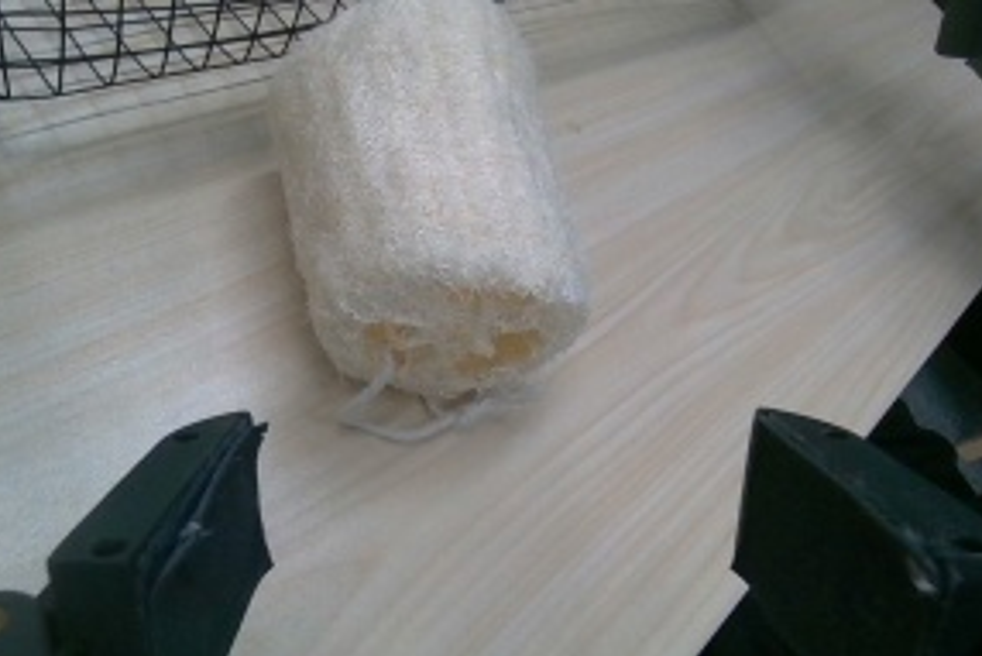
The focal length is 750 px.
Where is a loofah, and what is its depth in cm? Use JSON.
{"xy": [430, 190], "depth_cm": 14.4}
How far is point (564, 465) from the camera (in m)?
0.199
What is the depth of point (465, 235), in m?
0.141
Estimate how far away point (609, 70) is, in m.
0.298
